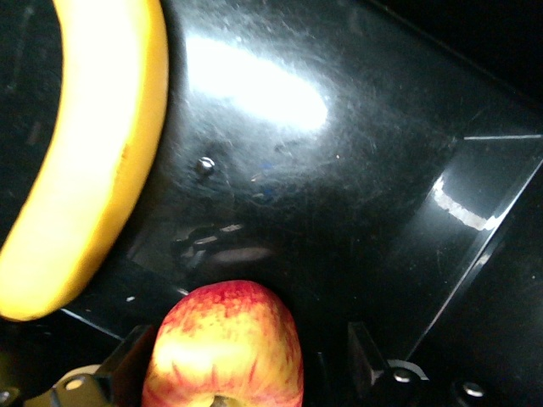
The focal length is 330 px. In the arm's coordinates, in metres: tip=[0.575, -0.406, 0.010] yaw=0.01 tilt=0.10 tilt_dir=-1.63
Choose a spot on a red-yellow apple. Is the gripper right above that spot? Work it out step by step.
Red-yellow apple: pixel (225, 348)
Spot straight below the gripper: (253, 331)
Offset right in the image ≈ -0.008 m
Offset up in the image ≈ 0.017 m (measured parallel to the ground, though from here the point appears below the landing spot)
Image right, in the arm's axes = (cos(yaw), sin(yaw)) = (cos(0.01), sin(0.01)) = (1.000, 0.010)
Image up, in the arm's axes = (-sin(yaw), cos(yaw)) = (-0.010, 1.000)
Move = offset right × image right + offset up × image up = -0.008 × (1.000, 0.010) + 0.017 × (-0.010, 1.000) = (-0.008, 0.017) m
Goal = tip + move = (0.575, -0.406) + (-0.008, 0.017) = (0.567, -0.389) m
Length of the move = √((-0.008)² + 0.017²) = 0.019 m
Lined up (within 0.02 m)? 0.019 < 0.02, so yes
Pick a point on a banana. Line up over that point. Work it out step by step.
Banana: pixel (93, 170)
Spot straight below the gripper: (253, 331)
Offset right in the image ≈ -0.060 m
Offset up in the image ≈ 0.083 m
Image right, in the arm's axes = (cos(yaw), sin(yaw)) = (cos(0.01), sin(0.01)) = (1.000, 0.010)
Image up, in the arm's axes = (-sin(yaw), cos(yaw)) = (-0.010, 1.000)
Move = offset right × image right + offset up × image up = -0.060 × (1.000, 0.010) + 0.083 × (-0.010, 1.000) = (-0.061, 0.082) m
Goal = tip + move = (0.575, -0.406) + (-0.061, 0.082) = (0.514, -0.324) m
Length of the move = √((-0.061)² + 0.082²) = 0.102 m
Lined up to begin with (within 0.02 m)? 0.102 ≥ 0.02, so no
